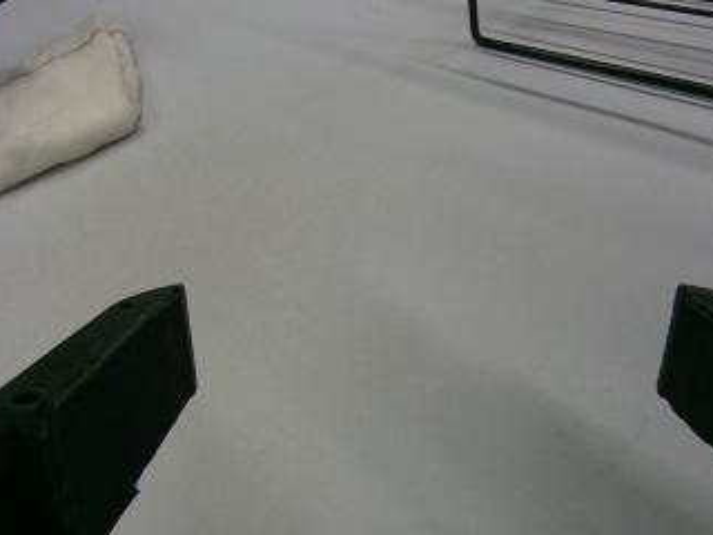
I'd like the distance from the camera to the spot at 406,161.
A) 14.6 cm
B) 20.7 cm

B

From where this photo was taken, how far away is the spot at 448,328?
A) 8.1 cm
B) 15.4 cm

B

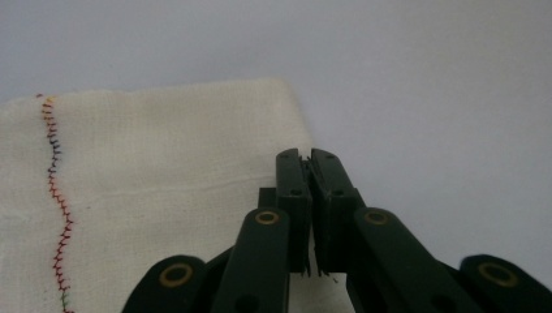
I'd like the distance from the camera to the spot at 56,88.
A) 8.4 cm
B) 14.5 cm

B

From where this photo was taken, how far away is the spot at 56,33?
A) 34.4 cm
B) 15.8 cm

B

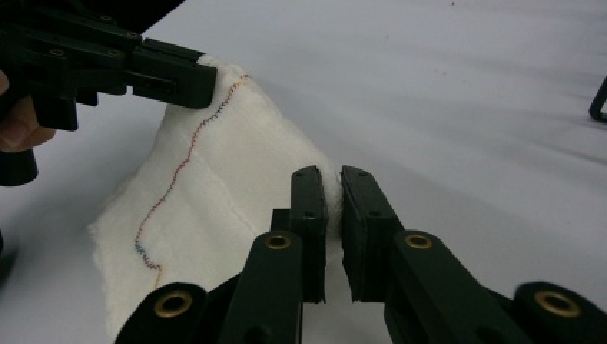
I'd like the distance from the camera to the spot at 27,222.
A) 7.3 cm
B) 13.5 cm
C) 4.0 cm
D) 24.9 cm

D

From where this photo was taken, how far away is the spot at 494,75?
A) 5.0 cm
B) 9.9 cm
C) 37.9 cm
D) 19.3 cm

D

